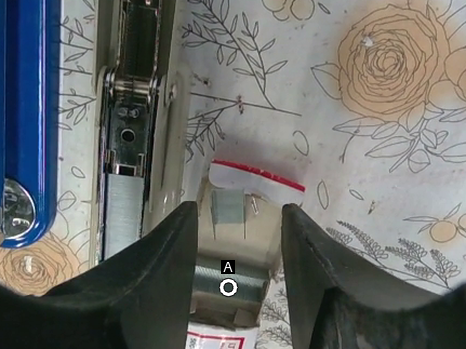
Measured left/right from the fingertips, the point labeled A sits 4 mm left.
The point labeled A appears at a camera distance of 183 mm.
